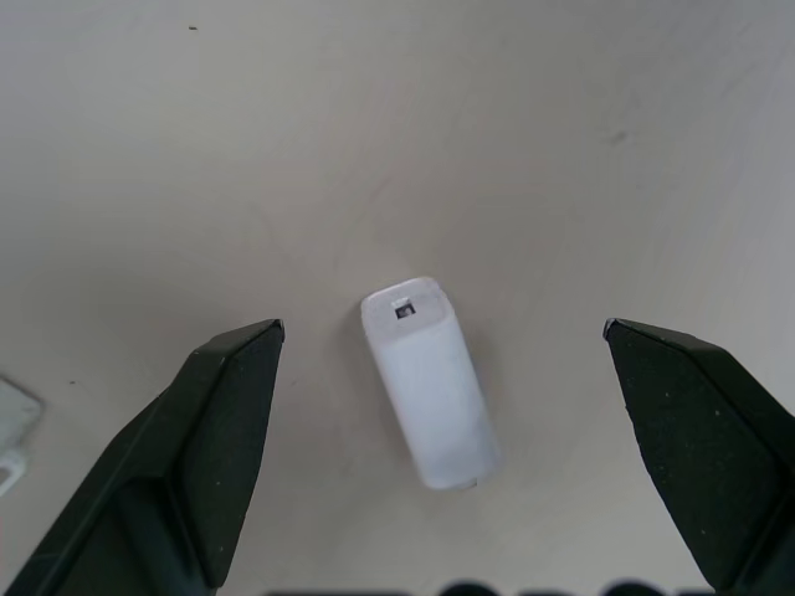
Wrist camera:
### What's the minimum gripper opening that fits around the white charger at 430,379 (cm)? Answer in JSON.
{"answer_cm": 2.1}

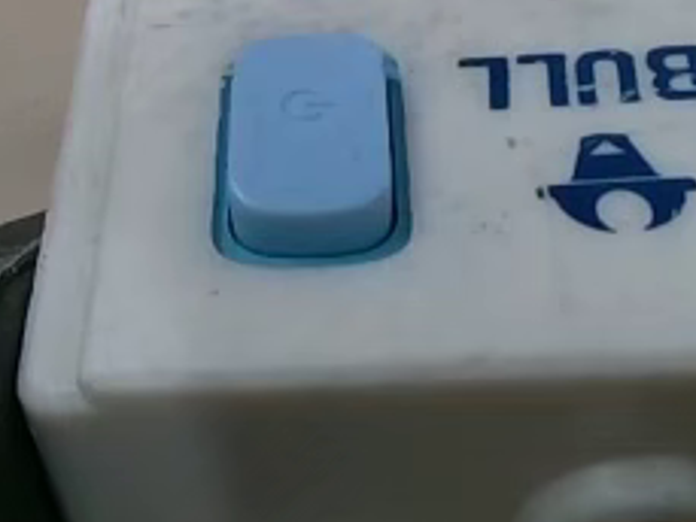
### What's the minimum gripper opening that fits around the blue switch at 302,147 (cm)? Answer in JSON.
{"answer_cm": 1.0}

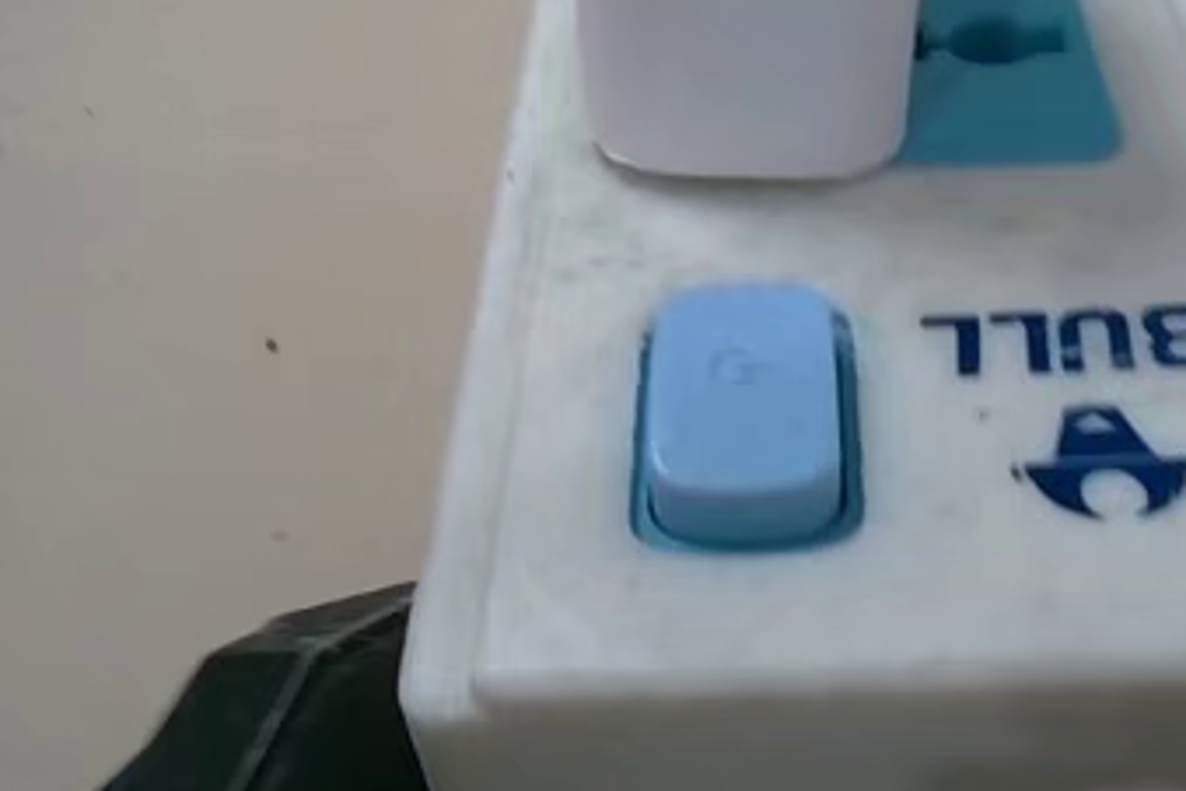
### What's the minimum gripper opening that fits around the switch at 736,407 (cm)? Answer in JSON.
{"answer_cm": 1.2}

